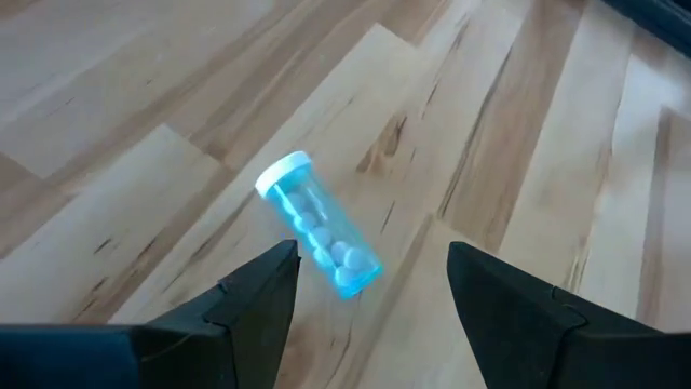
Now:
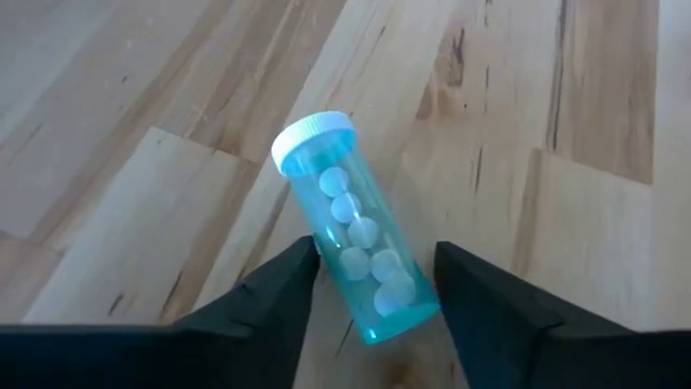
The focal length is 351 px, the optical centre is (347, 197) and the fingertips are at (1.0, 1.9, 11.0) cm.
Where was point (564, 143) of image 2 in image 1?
[448, 214]
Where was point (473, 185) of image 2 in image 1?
[381, 227]
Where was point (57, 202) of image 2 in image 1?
[74, 160]
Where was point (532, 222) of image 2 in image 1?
[413, 261]
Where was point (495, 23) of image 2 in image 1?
[428, 119]
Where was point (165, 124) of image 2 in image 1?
[173, 124]
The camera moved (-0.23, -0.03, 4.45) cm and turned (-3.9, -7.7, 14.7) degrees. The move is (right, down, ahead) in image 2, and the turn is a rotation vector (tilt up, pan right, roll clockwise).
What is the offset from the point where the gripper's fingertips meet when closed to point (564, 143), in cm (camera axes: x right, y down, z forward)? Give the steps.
Match in image 1: (448, 214)
Lens distortion: small
With the camera's turn undone = (448, 214) rotated by (3.9, 7.7, -14.7) degrees = (499, 157)
Parallax in x = 499 - 564 = -65 px
Pixels from centre = 499 - 347 = 152 px
Depth = (focal length · move right - pixels from centre · move ahead) / parallax = (351 · (-0.23) - 152 · 4.45) / (-65) = (-80.73 - 676.4) / (-65) = -757.13 / (-65) = 11.6 cm
Right of the camera = (x - centre x) · depth / focal length = (564 - 347) · 11.6 / 351 = 7.2 cm
Down from the camera = (y - centre y) · depth / focal length = (143 - 197) · 11.6 / 351 = -1.8 cm
Offset = (right, down, depth) - fingertips = (7.2, -1.8, 11.6) - (1.0, 1.9, 11.0) = (6.2, -3.7, 0.6) cm
Would closing now pinch that exact spot? no
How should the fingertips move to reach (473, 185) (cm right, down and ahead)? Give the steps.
Match in image 1: (381, 227)
Lens distortion: small
With the camera's turn undone = (381, 227) rotated by (3.9, 7.7, -14.7) degrees = (433, 188)
Parallax in x = 433 - 473 = -40 px
Pixels from centre = 433 - 347 = 86 px
Depth = (focal length · move right - pixels from centre · move ahead) / parallax = (351 · (-0.23) - 86 · 4.45) / (-40) = (-80.73 - 382.7) / (-40) = -463.43 / (-40) = 11.6 cm
Right of the camera = (x - centre x) · depth / focal length = (473 - 347) · 11.6 / 351 = 4.2 cm
Down from the camera = (y - centre y) · depth / focal length = (185 - 197) · 11.6 / 351 = -0.4 cm
Offset = (right, down, depth) - fingertips = (4.2, -0.4, 11.6) - (1.0, 1.9, 11.0) = (3.2, -2.3, 0.6) cm
Would closing now pinch that exact spot? no
